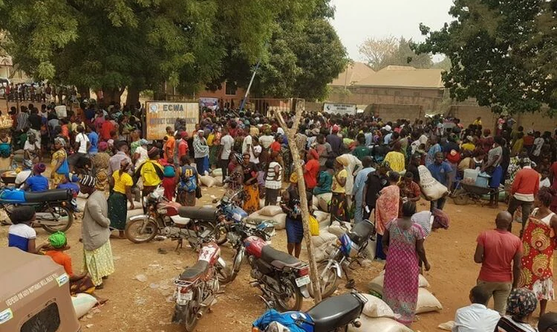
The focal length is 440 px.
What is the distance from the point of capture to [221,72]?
2272 cm

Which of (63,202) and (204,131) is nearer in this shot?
(63,202)

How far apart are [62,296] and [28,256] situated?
38 cm

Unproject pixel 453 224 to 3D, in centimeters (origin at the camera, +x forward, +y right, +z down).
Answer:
(912, 366, 123)

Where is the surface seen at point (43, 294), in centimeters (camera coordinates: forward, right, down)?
(279, -151, 82)

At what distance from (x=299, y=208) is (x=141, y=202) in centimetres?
384

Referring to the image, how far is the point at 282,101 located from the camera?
23422 millimetres

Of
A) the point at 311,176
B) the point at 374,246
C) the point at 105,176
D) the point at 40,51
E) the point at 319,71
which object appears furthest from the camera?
the point at 319,71

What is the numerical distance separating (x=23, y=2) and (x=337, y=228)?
10.1 metres

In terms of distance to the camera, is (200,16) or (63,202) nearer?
(63,202)

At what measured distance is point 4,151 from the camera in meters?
9.42

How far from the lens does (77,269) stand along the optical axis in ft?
19.9

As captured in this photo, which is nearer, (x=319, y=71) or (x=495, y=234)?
(x=495, y=234)

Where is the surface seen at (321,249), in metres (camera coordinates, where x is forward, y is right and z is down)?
(6.44, 0.63, 1.24)

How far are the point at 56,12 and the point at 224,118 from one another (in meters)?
5.80

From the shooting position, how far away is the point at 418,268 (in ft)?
15.7

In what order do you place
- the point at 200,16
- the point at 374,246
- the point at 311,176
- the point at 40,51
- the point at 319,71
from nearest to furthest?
the point at 374,246 → the point at 311,176 → the point at 40,51 → the point at 200,16 → the point at 319,71

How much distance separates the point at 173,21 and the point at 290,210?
10.3 metres

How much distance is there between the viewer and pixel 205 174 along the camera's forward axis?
35.7 ft

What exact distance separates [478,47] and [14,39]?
46.2ft

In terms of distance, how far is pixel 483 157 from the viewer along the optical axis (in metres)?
11.0

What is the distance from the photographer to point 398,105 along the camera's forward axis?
77.2ft

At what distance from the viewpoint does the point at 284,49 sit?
23.6m
